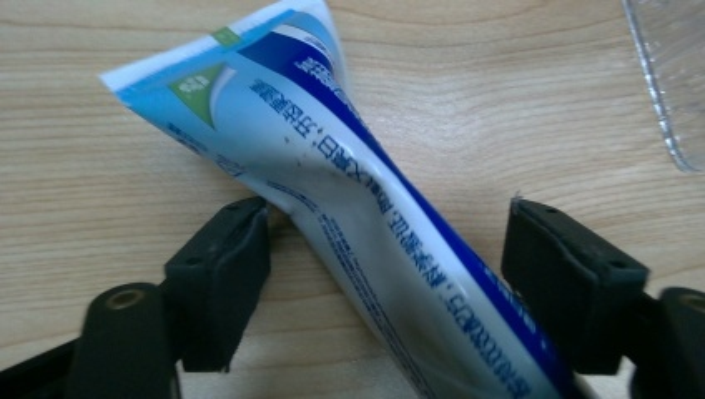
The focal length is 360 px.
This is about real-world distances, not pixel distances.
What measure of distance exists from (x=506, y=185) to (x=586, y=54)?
0.057 metres

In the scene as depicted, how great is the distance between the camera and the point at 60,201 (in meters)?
0.104

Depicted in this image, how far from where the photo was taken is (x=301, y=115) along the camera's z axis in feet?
0.216

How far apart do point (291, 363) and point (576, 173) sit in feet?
0.348

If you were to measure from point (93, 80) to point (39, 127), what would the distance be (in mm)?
21

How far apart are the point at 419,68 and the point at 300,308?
85 mm

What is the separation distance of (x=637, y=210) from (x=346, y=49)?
0.108 metres

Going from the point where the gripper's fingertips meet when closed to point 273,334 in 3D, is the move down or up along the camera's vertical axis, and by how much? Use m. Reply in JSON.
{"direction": "down", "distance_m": 0.031}

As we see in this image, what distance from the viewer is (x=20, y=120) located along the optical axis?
0.352ft

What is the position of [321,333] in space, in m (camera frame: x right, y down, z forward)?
(-0.009, 0.038, 0.104)

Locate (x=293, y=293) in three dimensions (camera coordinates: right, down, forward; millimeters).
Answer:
(-17, 27, 105)

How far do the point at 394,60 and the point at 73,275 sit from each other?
11.6 cm

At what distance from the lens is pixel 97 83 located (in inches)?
4.36

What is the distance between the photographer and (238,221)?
3.07 inches

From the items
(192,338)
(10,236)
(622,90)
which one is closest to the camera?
(192,338)

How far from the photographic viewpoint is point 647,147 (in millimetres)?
119

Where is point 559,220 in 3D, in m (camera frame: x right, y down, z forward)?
(0.046, 0.005, 0.080)

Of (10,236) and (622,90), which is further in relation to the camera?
(622,90)

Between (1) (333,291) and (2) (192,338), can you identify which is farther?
(1) (333,291)

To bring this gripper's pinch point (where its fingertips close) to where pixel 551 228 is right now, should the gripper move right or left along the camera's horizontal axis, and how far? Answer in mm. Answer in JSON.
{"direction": "right", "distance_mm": 33}

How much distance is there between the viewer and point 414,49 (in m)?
0.120

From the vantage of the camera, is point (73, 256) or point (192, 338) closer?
point (192, 338)

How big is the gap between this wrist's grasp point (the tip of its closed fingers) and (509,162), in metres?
0.045

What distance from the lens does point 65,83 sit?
0.110 meters

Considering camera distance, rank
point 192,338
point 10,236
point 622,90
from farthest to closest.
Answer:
point 622,90 > point 10,236 > point 192,338

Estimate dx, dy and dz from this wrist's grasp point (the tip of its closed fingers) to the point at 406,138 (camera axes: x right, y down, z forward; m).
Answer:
(0.007, -0.027, 0.001)

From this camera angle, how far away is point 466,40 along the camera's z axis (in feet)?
0.399
